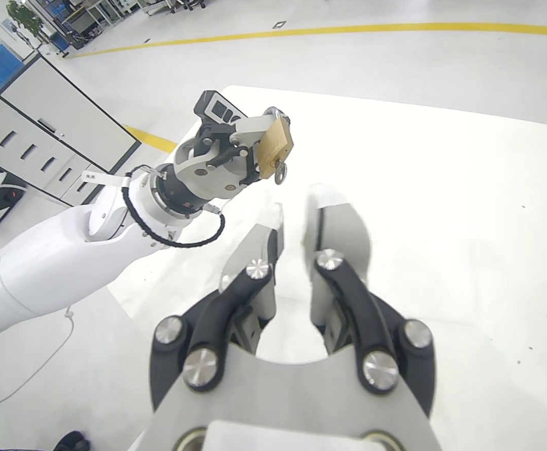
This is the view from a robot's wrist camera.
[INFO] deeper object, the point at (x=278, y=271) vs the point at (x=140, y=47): the point at (x=140, y=47)
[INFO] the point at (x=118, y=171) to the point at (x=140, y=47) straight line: 3.1 m
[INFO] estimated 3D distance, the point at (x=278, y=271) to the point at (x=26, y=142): 2.3 m
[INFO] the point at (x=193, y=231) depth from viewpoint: 0.5 m
